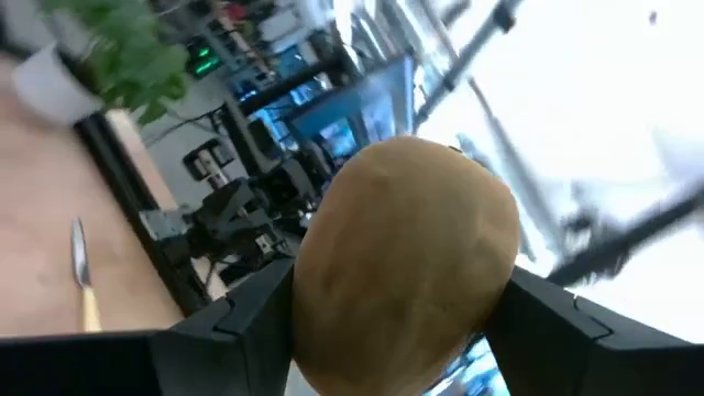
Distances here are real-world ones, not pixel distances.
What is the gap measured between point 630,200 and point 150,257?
354.0 centimetres

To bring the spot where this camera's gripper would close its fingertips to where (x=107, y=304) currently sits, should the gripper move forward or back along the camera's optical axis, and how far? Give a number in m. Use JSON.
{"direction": "forward", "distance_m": 0.340}

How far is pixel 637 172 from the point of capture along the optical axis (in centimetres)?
281.5

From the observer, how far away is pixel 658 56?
240.6cm

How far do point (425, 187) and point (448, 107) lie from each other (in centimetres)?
437.5

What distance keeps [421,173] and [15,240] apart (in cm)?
48.9

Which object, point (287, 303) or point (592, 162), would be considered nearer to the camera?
point (287, 303)

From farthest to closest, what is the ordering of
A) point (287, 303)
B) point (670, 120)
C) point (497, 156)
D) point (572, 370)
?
point (497, 156) → point (670, 120) → point (287, 303) → point (572, 370)

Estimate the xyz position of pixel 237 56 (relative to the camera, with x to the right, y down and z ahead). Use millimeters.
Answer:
(-1639, -2016, 4930)

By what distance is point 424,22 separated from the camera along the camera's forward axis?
3950 millimetres

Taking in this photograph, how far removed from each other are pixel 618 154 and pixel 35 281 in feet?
11.702

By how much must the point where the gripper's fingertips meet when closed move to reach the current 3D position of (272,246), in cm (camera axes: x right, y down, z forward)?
(-11.5, 3.9, 34.3)

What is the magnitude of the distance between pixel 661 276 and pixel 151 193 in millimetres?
3473

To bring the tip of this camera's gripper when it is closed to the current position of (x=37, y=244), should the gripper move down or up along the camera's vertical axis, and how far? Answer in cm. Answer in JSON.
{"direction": "down", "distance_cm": 3.0}

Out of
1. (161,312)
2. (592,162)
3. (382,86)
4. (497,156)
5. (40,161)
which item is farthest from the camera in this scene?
(497,156)

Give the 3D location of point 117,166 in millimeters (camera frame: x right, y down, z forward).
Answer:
(-398, -58, 591)

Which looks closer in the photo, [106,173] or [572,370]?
[572,370]

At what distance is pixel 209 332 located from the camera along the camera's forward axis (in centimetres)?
6.0

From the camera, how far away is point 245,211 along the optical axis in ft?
1.378

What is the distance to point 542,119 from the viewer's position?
330.9 cm

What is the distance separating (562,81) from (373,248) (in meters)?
3.592

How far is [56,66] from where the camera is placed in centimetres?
47.1

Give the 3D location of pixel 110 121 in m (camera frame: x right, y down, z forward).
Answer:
(-0.443, -0.145, 0.639)

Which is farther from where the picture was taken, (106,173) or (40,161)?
(106,173)

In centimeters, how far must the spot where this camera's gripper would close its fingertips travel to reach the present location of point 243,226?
33.9

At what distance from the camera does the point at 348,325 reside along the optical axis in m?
0.079

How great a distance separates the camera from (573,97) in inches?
118.28
